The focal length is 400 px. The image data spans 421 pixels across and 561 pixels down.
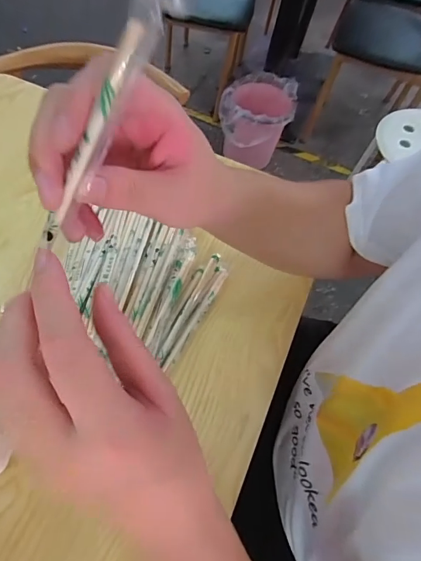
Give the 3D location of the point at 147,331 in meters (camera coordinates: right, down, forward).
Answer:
(-0.069, 0.052, 0.415)

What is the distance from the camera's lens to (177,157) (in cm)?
22.1

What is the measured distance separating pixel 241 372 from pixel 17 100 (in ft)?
1.746

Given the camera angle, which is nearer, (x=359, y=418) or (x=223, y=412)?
(x=359, y=418)

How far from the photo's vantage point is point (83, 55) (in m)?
0.766

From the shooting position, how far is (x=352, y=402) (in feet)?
1.174

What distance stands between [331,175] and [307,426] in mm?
1348

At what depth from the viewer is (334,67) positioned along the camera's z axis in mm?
1724

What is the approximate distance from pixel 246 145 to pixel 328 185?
1.101m

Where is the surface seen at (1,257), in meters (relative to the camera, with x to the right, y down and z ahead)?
(-0.248, -0.028, 0.452)

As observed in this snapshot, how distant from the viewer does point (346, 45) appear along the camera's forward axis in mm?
1395

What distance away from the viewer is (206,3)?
1347 millimetres

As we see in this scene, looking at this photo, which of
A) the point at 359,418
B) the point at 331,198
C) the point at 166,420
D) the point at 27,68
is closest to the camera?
the point at 166,420

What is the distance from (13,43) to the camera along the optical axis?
6.238ft

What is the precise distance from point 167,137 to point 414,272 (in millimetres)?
222

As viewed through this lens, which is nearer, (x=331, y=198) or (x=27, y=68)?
(x=331, y=198)

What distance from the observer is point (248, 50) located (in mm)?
1853

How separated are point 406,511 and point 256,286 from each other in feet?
0.914

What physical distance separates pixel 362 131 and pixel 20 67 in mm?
1419

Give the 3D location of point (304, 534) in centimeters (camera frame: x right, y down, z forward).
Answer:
(8.8, 24.6, 40.0)

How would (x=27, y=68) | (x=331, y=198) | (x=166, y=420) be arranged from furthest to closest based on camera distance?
(x=27, y=68)
(x=331, y=198)
(x=166, y=420)

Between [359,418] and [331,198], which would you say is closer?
[359,418]

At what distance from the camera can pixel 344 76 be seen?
176.0cm
